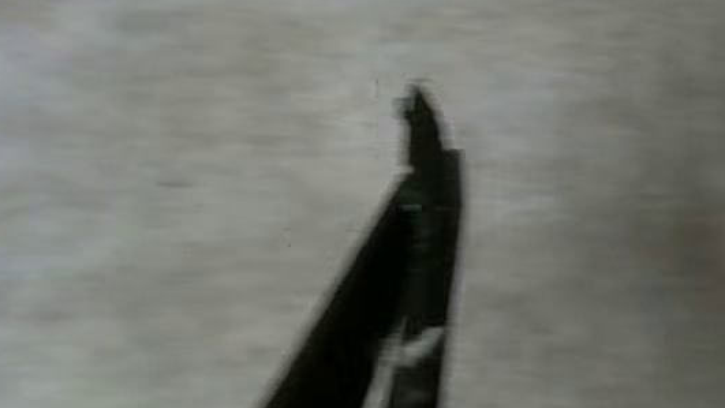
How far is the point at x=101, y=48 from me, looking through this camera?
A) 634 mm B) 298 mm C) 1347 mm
B
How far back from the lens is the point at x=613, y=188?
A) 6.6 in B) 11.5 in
B
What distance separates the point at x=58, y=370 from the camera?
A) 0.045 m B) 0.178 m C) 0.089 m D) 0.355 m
D
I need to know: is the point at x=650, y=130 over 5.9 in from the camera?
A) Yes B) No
A
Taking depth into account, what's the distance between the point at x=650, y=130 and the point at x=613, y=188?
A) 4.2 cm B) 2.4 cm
B
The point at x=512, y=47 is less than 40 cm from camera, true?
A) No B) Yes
B
